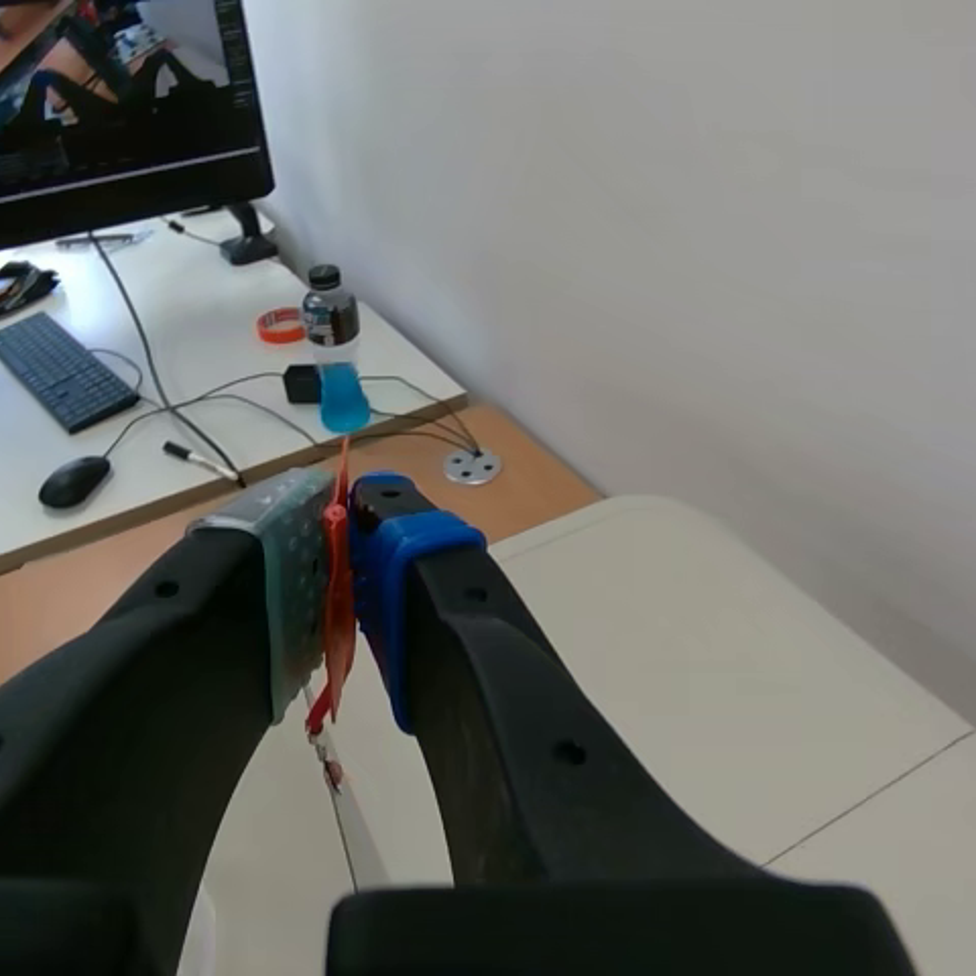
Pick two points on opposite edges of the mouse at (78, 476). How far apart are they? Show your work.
True size ≈ 8.8 cm
Edges: (49, 506), (98, 457)
Size in pixels = √((98 − 49)² + (506 − 457)²) = 69 px
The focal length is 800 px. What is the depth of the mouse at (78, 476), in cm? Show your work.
Distance from the camera = focal length × true size / size in pixels = 800 × 8.8 / 69 = 102.0 cm
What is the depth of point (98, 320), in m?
1.386
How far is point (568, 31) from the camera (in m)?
0.740
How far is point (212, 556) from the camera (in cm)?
9.7
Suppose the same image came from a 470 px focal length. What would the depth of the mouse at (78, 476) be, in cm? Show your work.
Distance from the camera = focal length × true size / size in pixels = 470 × 8.8 / 69 = 59.9 cm
